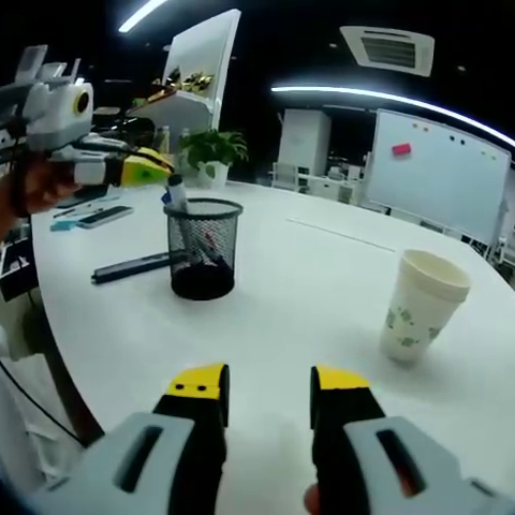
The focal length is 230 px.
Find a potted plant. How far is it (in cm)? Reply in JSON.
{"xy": [212, 150], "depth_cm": 92.3}
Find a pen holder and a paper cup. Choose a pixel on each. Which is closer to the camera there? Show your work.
Pen holder: pixel (203, 231), depth ≈ 21.0 cm
Paper cup: pixel (431, 287), depth ≈ 13.9 cm
Depths: 13.9 < 21.0
Closer: paper cup
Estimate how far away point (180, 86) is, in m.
0.928
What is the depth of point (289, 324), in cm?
22.3
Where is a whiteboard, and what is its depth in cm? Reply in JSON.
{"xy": [449, 181], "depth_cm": 92.3}
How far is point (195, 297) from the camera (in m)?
0.240
